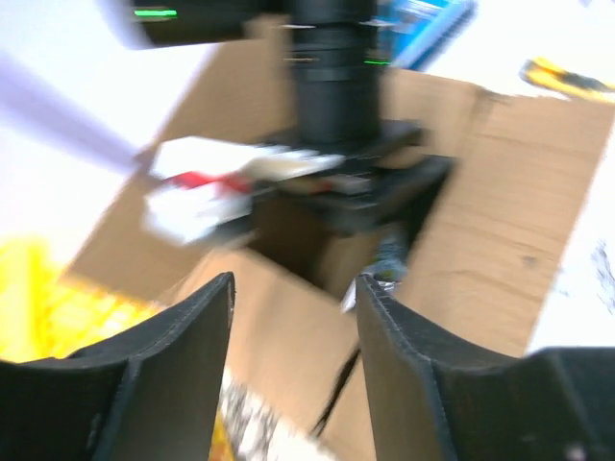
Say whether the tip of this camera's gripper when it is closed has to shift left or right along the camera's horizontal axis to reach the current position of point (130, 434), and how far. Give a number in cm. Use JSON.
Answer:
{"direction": "left", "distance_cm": 2.5}

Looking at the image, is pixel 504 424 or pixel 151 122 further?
pixel 151 122

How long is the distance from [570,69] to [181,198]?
45.6 centimetres

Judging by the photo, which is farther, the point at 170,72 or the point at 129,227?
the point at 170,72

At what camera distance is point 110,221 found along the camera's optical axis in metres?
0.25

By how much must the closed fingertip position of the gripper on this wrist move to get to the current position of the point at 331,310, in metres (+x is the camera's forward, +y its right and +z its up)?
(0.078, 0.019, -0.027)

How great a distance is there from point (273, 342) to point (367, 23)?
18.3cm

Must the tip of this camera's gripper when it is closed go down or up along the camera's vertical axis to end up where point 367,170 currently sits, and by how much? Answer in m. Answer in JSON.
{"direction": "up", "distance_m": 0.049}

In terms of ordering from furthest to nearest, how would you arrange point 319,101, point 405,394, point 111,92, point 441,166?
point 111,92
point 441,166
point 319,101
point 405,394

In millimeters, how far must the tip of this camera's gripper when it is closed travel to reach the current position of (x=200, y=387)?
57

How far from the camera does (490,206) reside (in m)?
0.21

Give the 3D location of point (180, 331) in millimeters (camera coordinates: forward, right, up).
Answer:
(89, -31, -23)

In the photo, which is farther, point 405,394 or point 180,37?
point 180,37

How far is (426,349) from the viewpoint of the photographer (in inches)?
2.99

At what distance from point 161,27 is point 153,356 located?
155mm

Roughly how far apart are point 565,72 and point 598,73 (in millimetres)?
29

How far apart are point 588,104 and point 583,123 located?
0.045 ft

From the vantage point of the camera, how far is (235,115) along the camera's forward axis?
28.0 cm

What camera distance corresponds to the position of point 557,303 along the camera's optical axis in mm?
333

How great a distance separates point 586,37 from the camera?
41.7cm

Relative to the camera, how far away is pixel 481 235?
8.14 inches

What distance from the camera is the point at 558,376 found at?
0.109ft

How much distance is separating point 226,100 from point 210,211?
0.16m

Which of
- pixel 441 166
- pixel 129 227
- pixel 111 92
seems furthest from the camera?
pixel 111 92

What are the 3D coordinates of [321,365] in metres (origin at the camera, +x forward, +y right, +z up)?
(0.216, 0.006, -0.075)

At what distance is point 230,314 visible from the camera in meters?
0.14

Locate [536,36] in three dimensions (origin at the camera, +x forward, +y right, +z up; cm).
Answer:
(44.4, 27.0, 23.7)
